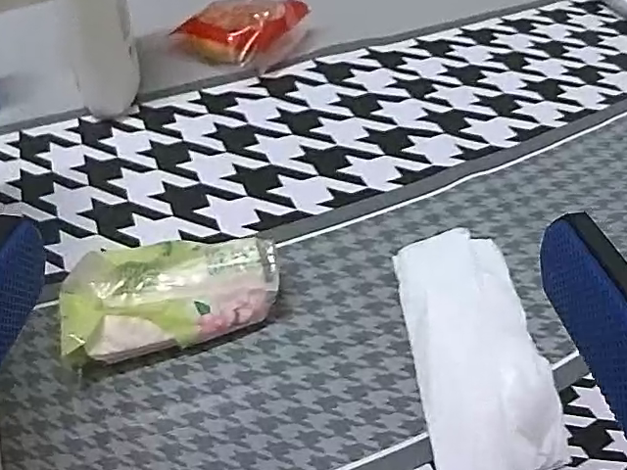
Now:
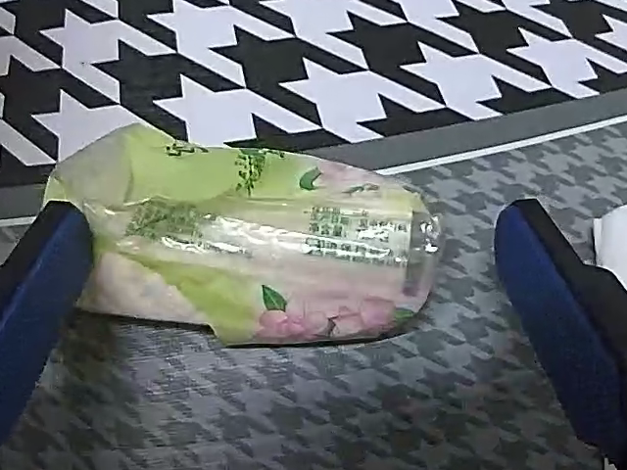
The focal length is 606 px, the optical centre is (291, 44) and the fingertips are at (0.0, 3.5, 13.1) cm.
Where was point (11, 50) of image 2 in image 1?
[22, 210]
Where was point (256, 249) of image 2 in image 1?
[180, 285]
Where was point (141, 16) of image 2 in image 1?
[103, 182]
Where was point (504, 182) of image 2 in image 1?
[335, 246]
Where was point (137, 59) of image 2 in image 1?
[104, 207]
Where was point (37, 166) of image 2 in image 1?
[53, 274]
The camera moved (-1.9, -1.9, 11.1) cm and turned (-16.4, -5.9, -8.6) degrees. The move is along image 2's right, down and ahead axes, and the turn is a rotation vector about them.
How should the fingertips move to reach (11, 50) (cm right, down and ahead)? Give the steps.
In image 1: (22, 210)
Lens distortion: too large to triangulate
Depth: about 17.8 cm
Right of the camera: about -8.9 cm
Down from the camera: about 0.2 cm
Offset = (right, down, depth) - fingertips = (-8.9, 0.2, 17.8) - (0.0, 3.5, 13.1) = (-8.9, -3.3, 4.7) cm
Would the fingertips close on that exact spot? no
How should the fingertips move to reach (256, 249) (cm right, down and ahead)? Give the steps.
In image 1: (180, 285)
Lens distortion: too large to triangulate
Depth: about 11.2 cm
Right of the camera = (x - centre x) * depth / focal length = (256 - 291) * 11.2 / 606 = -0.6 cm
Down from the camera = (y - centre y) * depth / focal length = (249 - 44) * 11.2 / 606 = 3.8 cm
Offset = (right, down, depth) - fingertips = (-0.6, 3.8, 11.2) - (0.0, 3.5, 13.1) = (-0.6, 0.3, -1.9) cm
Would the fingertips close on that exact spot? yes
